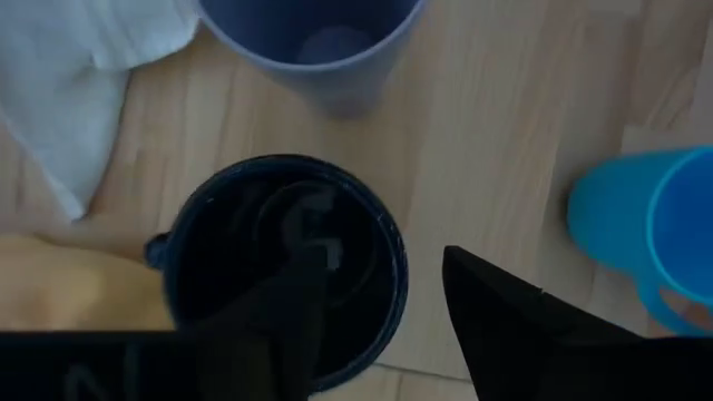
Input: Looking from the camera, where would a wedge on the cup at (323, 43) stop it from drifting sideways into the bright blue mug at (640, 212), right or left?
Output: right
Input: Which would survive longer if the image were gradually cropped from the right: the cup at (323, 43) or the bright blue mug at (640, 212)?
Output: the cup
